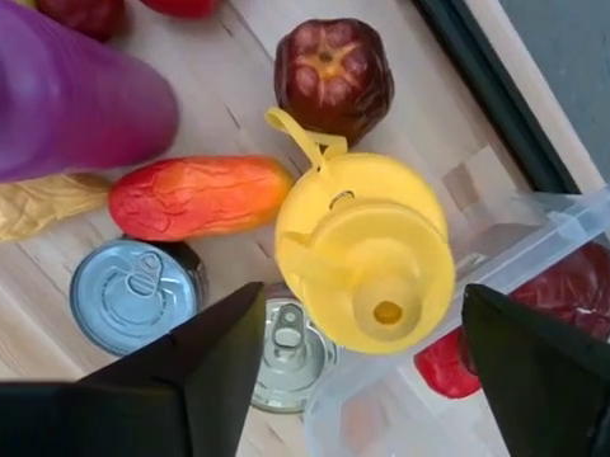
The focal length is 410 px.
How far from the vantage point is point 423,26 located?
0.268 metres

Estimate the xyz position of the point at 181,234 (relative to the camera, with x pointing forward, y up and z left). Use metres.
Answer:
(0.259, -0.004, 0.076)

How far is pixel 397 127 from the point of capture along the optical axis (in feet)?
0.924

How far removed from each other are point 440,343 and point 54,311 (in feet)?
0.936

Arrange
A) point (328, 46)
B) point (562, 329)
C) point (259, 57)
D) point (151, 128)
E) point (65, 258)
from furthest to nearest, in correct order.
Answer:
point (65, 258) → point (259, 57) → point (151, 128) → point (328, 46) → point (562, 329)

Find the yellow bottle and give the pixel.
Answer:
(361,268)

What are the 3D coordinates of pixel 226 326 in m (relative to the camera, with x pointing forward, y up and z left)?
(0.078, -0.018, 0.015)

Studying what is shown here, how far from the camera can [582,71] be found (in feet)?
3.498

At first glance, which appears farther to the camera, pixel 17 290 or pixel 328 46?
pixel 17 290

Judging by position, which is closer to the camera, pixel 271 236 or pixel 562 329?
pixel 562 329

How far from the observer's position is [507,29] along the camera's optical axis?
0.861ft

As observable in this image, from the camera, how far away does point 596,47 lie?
1.052 m

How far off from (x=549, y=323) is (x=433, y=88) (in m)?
0.231

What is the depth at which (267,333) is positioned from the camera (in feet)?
0.894

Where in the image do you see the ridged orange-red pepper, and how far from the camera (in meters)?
[202,197], 0.251 meters

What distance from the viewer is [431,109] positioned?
0.912 ft

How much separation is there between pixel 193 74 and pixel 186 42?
0.021 meters

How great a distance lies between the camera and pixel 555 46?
1.058 metres

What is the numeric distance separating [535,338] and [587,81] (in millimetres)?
1303
